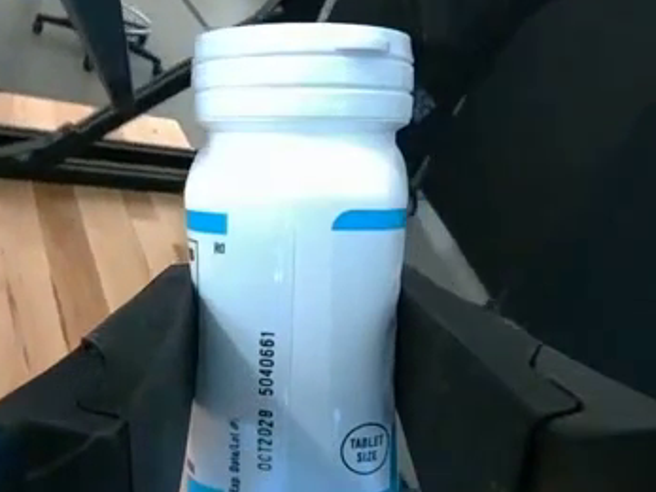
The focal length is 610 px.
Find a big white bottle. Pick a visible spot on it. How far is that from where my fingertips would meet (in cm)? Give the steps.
Where the fingertips would meet: at (300, 298), depth ≈ 11.0 cm
Big white bottle: at (295, 263), depth ≈ 8.7 cm
Forward = object depth - fingertip depth = 8.7 - 11.0 = -2.3 cm
Right of the fingertips ≈ -0.3 cm
Down from the fingertips ≈ -0.9 cm
Distance = √(forward² + right² + down²) = √((-2.3)² + (-0.3)² + (-0.9)²) = 2.5 cm
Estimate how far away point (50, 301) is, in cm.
50.9
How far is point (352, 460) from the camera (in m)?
0.091
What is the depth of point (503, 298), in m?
2.558
